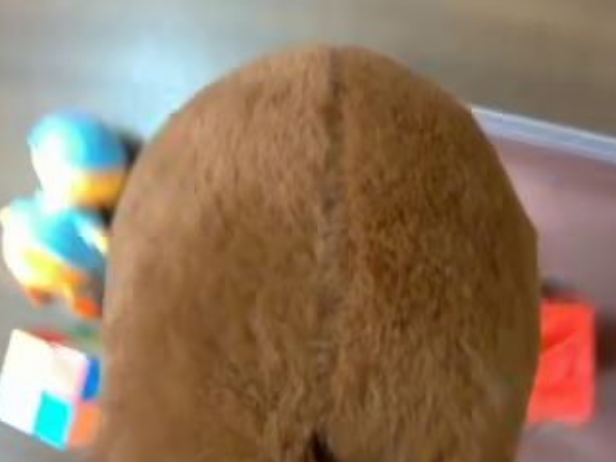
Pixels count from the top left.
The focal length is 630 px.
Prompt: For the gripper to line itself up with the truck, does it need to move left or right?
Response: right

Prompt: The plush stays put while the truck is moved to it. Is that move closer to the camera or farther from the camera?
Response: closer

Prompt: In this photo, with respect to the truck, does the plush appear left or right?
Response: left

